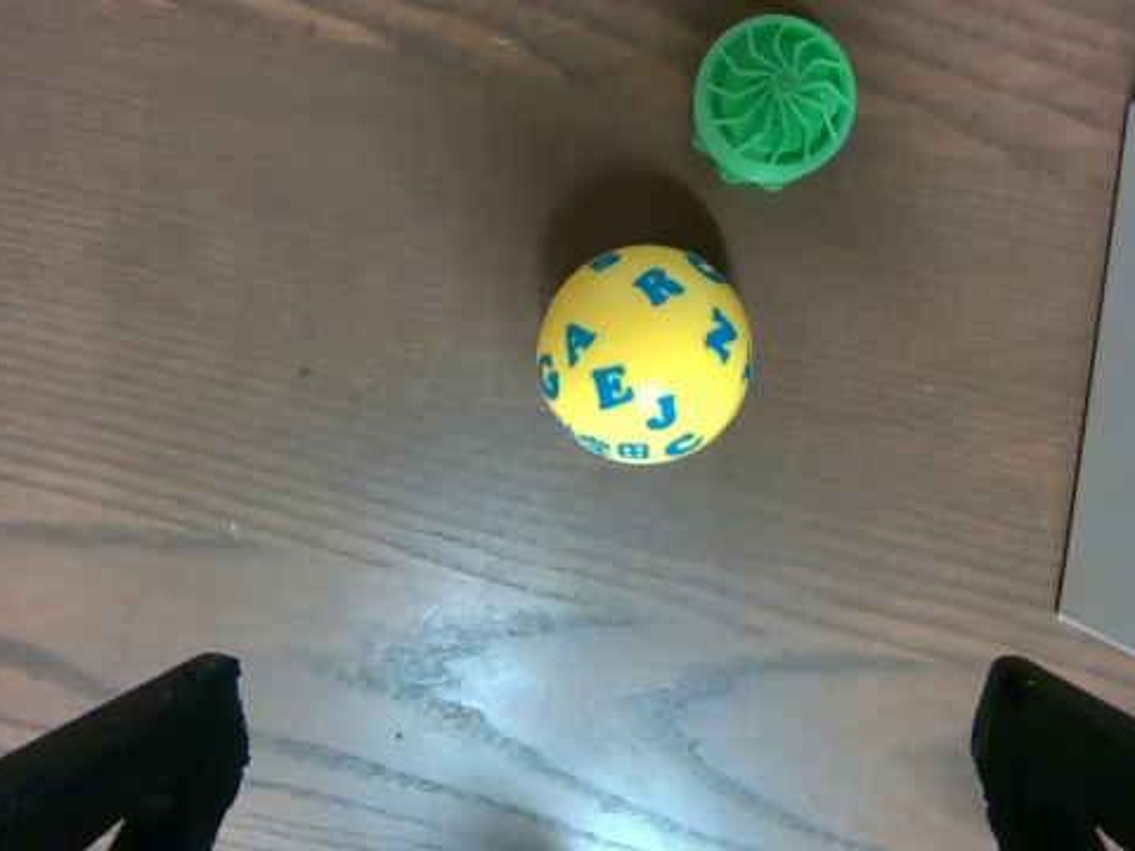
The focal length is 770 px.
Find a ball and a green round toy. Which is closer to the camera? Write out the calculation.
Ball: pixel (644, 353), depth ≈ 20.8 cm
Green round toy: pixel (774, 91), depth ≈ 24.1 cm
Compare the depths: 20.8 < 24.1
Closer to the camera: ball
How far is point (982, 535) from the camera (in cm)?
27.8
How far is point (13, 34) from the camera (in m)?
0.26
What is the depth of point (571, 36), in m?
0.27
